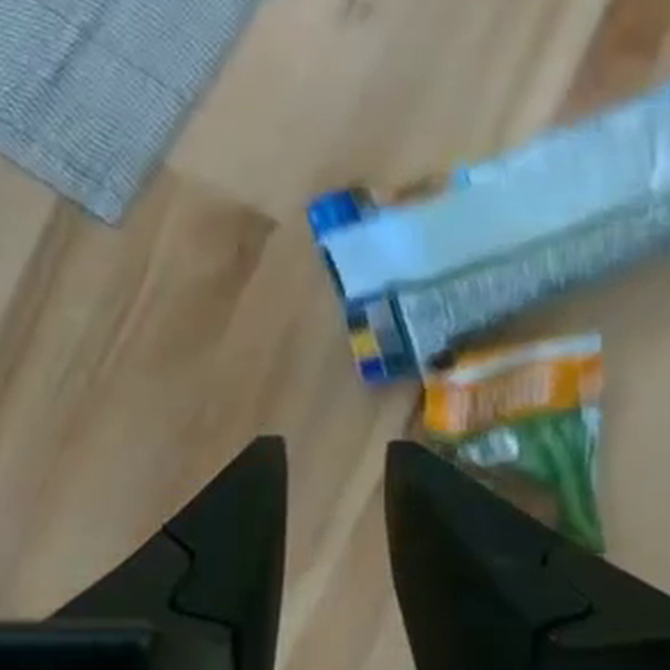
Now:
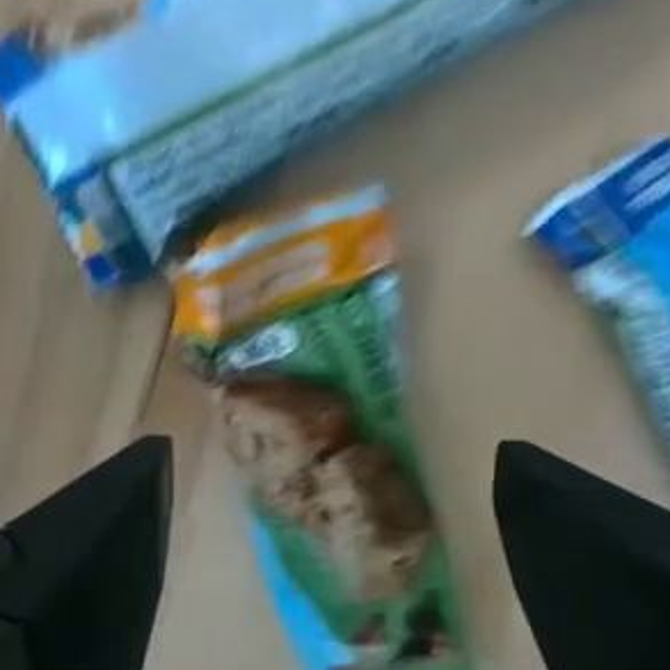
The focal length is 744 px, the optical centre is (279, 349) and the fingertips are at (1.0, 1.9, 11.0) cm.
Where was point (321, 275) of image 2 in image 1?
[545, 399]
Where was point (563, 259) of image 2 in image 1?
out of view
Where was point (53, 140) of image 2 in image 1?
[352, 268]
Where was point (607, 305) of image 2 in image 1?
out of view
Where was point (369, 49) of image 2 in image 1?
[614, 234]
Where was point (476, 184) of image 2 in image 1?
out of view
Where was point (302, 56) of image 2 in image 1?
[565, 233]
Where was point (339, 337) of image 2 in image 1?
[557, 451]
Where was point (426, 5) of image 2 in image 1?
[661, 208]
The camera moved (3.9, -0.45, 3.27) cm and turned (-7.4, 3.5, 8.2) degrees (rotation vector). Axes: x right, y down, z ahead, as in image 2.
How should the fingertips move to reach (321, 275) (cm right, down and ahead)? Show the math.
Same point in image 1: (545, 399)
Lens distortion: small
Without the rotation = (545, 399) rotated by (7.4, -3.5, -8.2) degrees = (493, 268)
Shift in x = 493 - 321 = 172 px
Pixels from centre = 493 - 279 = 214 px
Depth = (focal length * move right - pixels from centre * move ahead) / shift = (744 * 3.9 - 214 * 3.27) / 172 = (2901.6 - 699.78) / 172 = 2201.82 / 172 = 12.8 cm
Right of the camera = (x - centre x) * depth / focal length = (321 - 279) * 12.8 / 744 = 0.7 cm
Down from the camera = (y - centre y) * depth / focal length = (275 - 349) * 12.8 / 744 = -1.3 cm
Offset = (right, down, depth) - fingertips = (0.7, -1.3, 12.8) - (1.0, 1.9, 11.0) = (-0.3, -3.2, 1.8) cm
Is that point where the fingertips would close? no
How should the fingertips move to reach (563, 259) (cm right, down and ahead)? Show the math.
Same point in image 1: out of view, so can't triangulate
Estimated depth ~ 13.4 cm
Right of the camera = (x - centre x) * depth / focal length = (563 - 279) * 13.4 / 744 = 5.1 cm
Down from the camera = (y - centre y) * depth / focal length = (259 - 349) * 13.4 / 744 = -1.6 cm
Offset = (right, down, depth) - fingertips = (5.1, -1.6, 13.4) - (1.0, 1.9, 11.0) = (4.1, -3.5, 2.4) cm
Is that point where the fingertips would close? no
